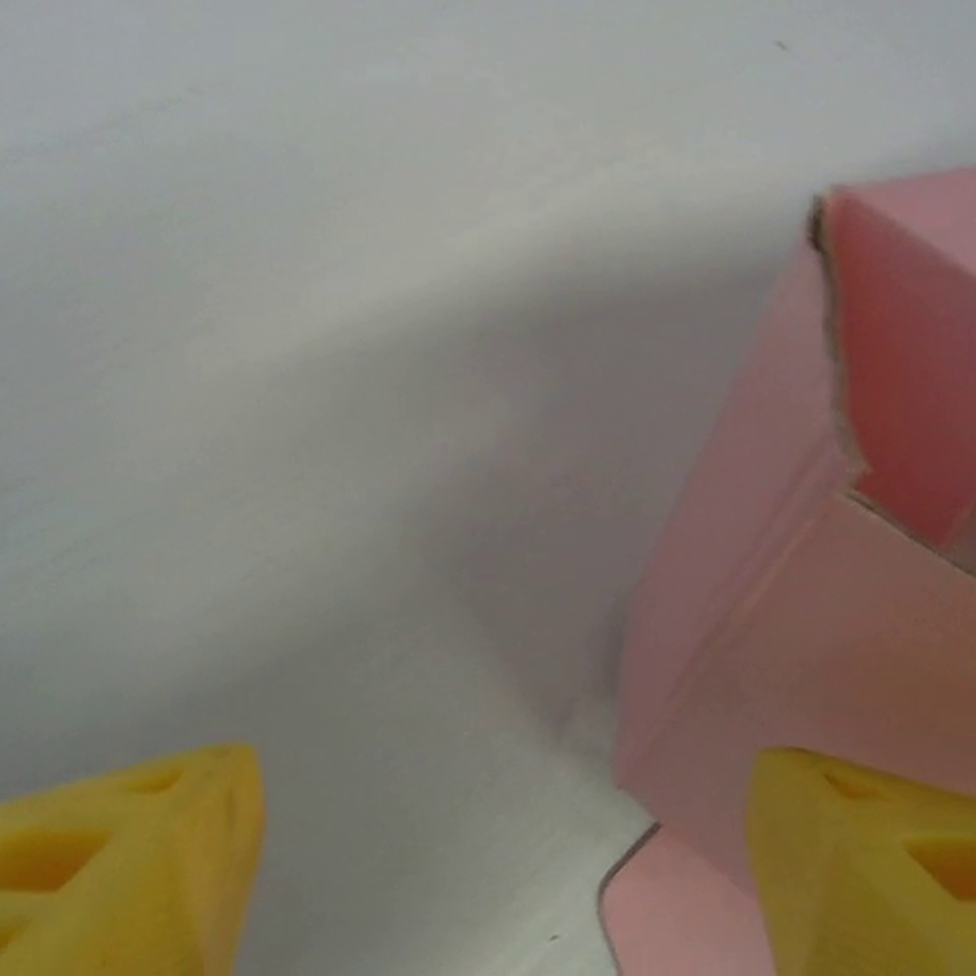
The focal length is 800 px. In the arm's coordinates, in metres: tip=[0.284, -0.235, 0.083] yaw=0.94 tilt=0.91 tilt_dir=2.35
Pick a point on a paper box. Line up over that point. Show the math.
Paper box: pixel (895, 580)
Going straight down, the gripper lands at: (435, 814)
Offset right in the picture ≈ 0.035 m
Offset up in the picture ≈ 0.018 m
Picture right, in the arm's axes = (cos(yaw), sin(yaw)) = (cos(0.94), sin(0.94)) = (0.590, 0.808)
Picture up, in the arm's axes = (-sin(yaw), cos(yaw)) = (-0.808, 0.590)
Move = offset right * picture right + offset up * picture up = 0.035 * (0.590, 0.808) + 0.018 * (-0.808, 0.590) = (0.006, 0.039) m
Goal = tip + move = (0.284, -0.235) + (0.006, 0.039) = (0.290, -0.196) m
Length of the move = sqrt(0.006^2 + 0.039^2) = 0.039 m
Already lined up (within 0.02 m)? 0.039 >= 0.02, so no
